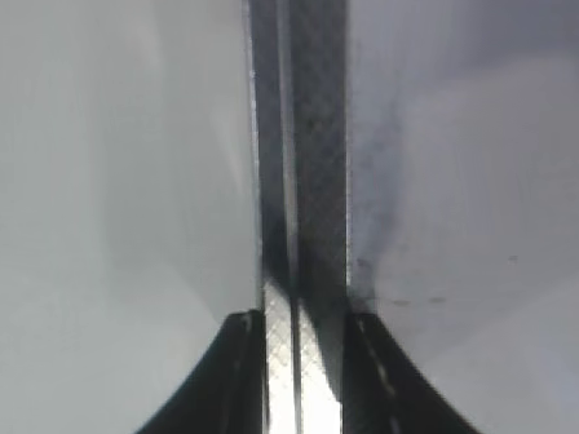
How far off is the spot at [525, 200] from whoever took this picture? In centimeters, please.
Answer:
11.4 cm
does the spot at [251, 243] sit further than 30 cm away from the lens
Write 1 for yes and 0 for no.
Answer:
0
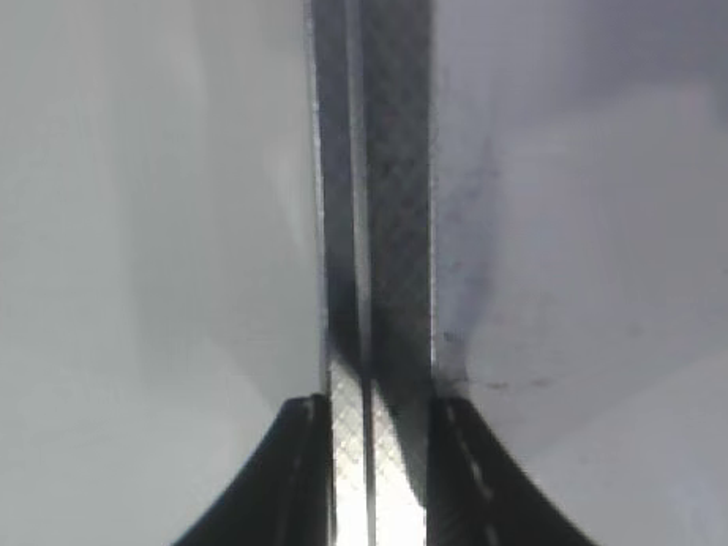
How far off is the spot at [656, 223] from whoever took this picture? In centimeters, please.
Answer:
11.2 cm
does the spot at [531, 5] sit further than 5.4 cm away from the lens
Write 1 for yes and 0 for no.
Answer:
1
